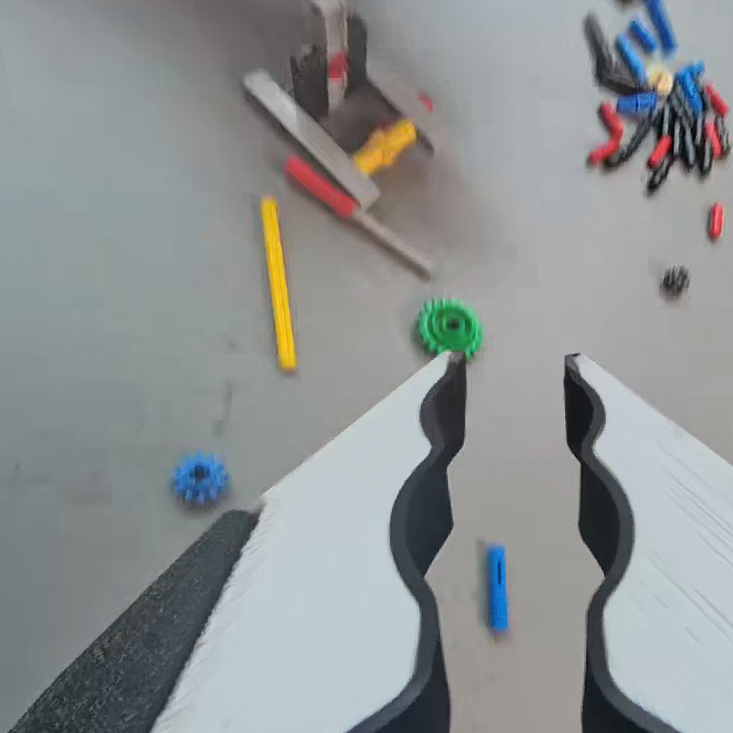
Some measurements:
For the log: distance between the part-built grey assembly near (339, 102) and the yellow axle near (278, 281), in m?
0.07 metres
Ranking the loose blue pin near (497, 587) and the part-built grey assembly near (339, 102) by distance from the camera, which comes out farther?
the part-built grey assembly
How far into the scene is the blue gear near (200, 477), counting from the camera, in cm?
20 centimetres
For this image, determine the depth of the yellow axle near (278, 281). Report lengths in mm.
229 millimetres
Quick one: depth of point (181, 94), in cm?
25 centimetres
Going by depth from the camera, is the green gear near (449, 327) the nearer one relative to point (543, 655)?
no
